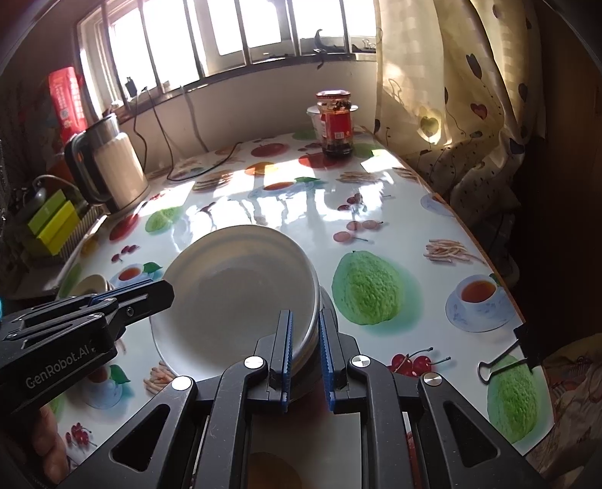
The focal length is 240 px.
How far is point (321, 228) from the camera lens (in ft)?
0.973

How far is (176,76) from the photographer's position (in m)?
0.491

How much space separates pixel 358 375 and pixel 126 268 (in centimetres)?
37.7

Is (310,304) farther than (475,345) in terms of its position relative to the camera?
No

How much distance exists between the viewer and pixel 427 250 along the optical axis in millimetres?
245

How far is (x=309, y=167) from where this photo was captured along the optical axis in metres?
0.426

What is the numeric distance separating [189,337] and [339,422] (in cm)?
12.7

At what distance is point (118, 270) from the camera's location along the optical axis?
298mm

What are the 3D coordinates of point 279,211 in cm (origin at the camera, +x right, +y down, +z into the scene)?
(-3.1, -4.7, 33.6)

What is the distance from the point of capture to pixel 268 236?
0.504 feet

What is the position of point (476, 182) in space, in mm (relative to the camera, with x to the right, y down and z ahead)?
(400, -147, 412)

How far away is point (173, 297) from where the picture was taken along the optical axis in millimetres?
130

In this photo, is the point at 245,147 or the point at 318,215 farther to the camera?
the point at 245,147

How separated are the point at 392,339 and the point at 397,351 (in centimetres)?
1.2

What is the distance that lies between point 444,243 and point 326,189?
0.645 ft

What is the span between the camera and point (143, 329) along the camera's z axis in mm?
217

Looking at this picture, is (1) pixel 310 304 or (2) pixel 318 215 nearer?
(1) pixel 310 304

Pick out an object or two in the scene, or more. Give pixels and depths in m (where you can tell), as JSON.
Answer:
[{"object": "metal bowl", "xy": [328, 301]}, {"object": "binder clip", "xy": [508, 351]}, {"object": "white bowl", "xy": [234, 286], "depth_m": 0.158}]
